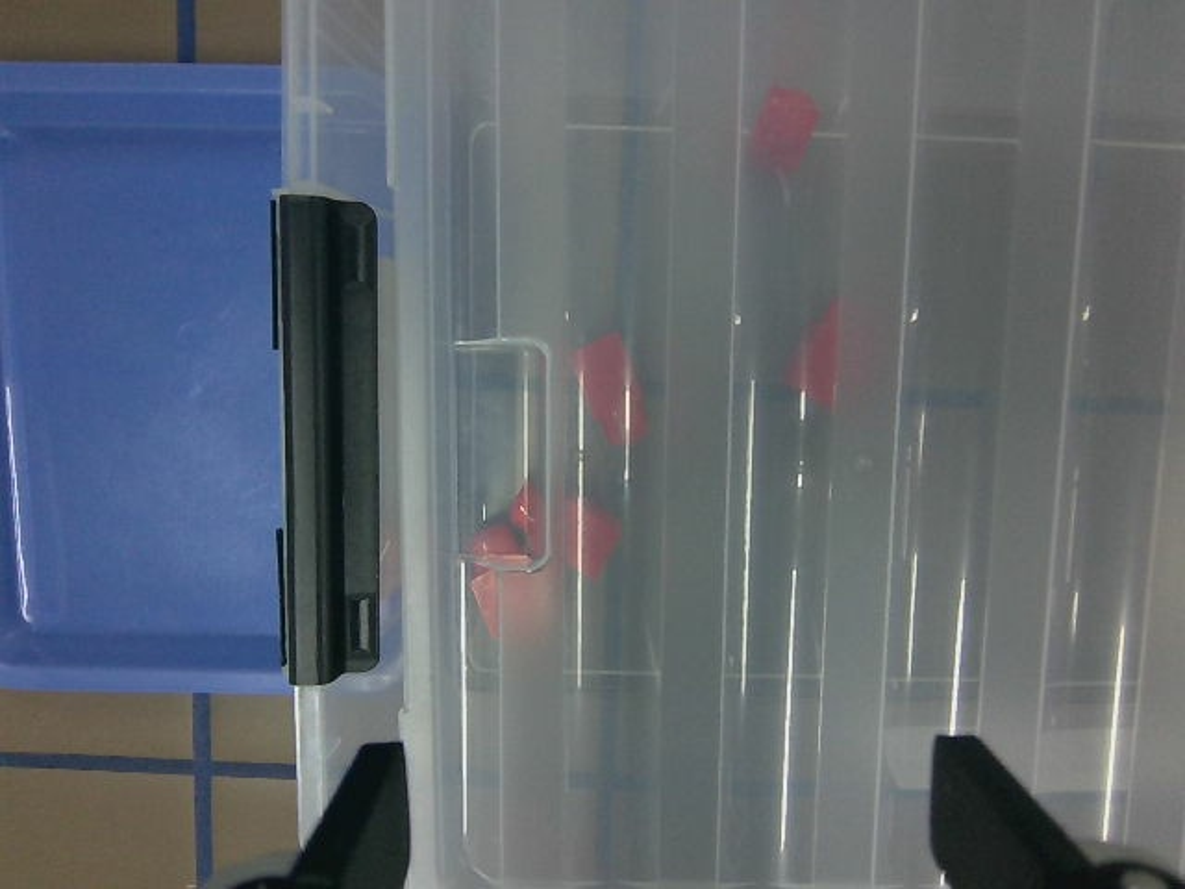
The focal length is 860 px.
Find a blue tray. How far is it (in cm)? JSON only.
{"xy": [137, 167], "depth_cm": 45.7}
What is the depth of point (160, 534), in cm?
48.2
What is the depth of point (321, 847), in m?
0.11
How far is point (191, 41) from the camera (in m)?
0.45
